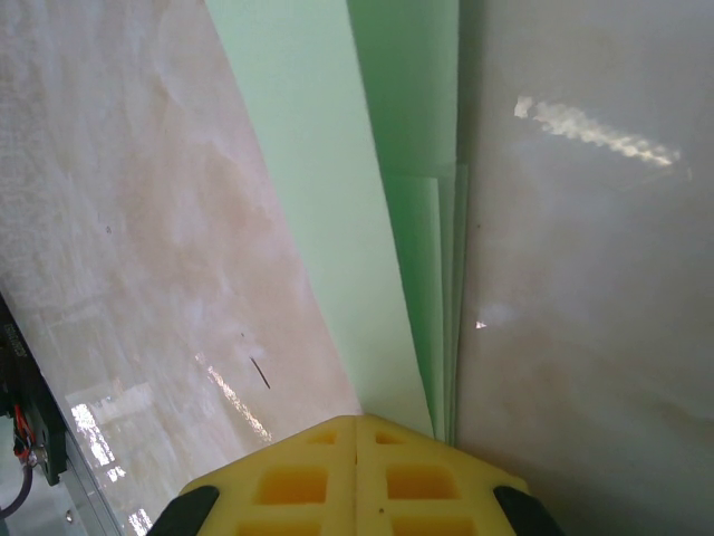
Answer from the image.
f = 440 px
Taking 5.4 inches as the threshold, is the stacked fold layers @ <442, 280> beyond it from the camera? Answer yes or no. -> No.
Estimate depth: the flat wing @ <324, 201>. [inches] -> 3.3 inches.
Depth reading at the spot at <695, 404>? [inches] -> 2.1 inches.
